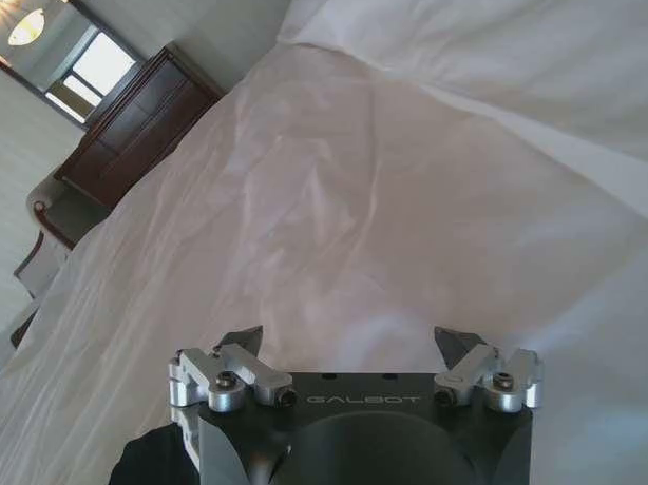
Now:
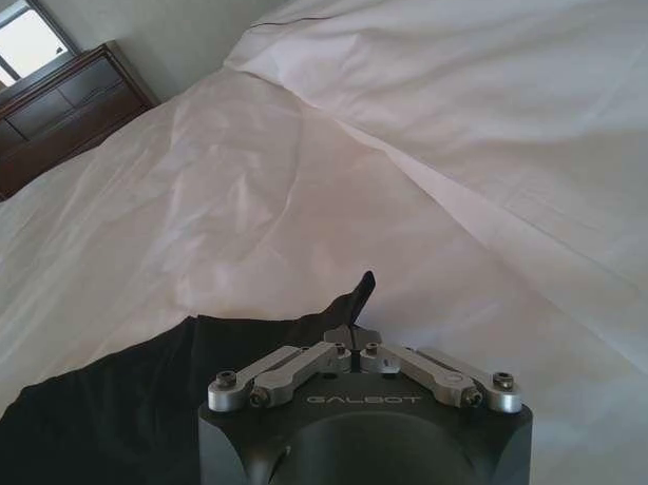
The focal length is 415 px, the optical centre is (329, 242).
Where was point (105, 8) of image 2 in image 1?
[159, 12]
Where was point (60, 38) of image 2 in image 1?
[127, 52]
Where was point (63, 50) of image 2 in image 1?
[132, 62]
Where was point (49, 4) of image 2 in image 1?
[113, 22]
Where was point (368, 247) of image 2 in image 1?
[497, 264]
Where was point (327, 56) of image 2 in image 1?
[391, 3]
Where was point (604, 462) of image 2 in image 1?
out of view
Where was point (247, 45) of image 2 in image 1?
[297, 13]
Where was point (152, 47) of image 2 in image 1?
[209, 39]
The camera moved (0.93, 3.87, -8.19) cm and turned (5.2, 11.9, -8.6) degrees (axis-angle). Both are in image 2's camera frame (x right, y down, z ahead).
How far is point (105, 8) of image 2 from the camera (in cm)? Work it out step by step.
Same point in image 1: (159, 12)
Lens distortion: small
Without the rotation = (159, 12) rotated by (-5.2, -11.9, 8.6) degrees = (97, 8)
Parallax in x = 97 - 105 = -8 px, too small to triangulate
Depth by eye ≈ 275.1 cm
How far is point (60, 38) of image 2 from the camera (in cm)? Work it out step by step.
Same point in image 1: (127, 52)
Lens distortion: small
Without the rotation = (127, 52) rotated by (-5.2, -11.9, 8.6) degrees = (52, 39)
Parallax in x = 52 - 60 = -8 px, too small to triangulate
Depth by eye ≈ 270.2 cm
